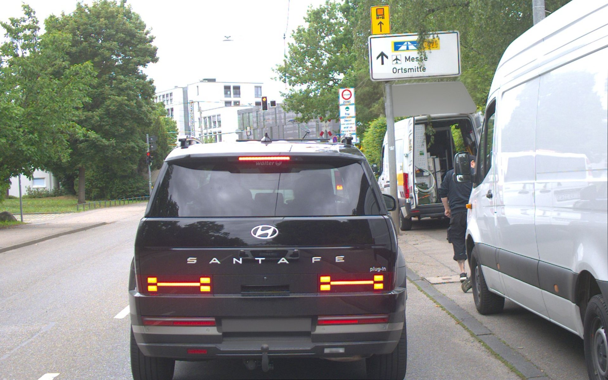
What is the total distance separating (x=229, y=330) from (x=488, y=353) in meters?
3.36

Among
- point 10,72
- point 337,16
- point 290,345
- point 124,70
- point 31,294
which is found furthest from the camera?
point 337,16

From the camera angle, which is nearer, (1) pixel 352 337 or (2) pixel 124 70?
(1) pixel 352 337

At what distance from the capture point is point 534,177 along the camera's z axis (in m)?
8.25

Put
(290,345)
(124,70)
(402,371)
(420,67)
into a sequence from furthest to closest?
(124,70), (420,67), (402,371), (290,345)

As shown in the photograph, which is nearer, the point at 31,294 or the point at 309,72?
the point at 31,294

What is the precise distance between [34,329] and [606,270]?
20.3 feet

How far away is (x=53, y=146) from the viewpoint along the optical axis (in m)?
36.8

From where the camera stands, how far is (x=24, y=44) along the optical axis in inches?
1432

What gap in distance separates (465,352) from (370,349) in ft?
8.82

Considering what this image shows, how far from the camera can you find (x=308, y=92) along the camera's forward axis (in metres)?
68.6

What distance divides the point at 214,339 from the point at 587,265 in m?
2.32

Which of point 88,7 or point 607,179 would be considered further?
point 88,7

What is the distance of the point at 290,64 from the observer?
209 ft

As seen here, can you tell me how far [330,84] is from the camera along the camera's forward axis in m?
63.4

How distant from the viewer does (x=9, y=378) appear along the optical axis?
315 inches

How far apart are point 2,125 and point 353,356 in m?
29.2

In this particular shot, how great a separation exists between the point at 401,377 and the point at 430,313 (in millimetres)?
4107

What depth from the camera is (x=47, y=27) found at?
36050 millimetres

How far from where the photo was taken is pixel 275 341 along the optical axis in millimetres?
6673

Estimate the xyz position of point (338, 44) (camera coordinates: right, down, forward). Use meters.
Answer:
(2.22, -8.69, 66.99)

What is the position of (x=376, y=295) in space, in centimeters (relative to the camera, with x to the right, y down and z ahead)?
(46, 67, 665)

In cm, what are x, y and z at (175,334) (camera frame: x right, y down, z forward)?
(-77, 91, 665)
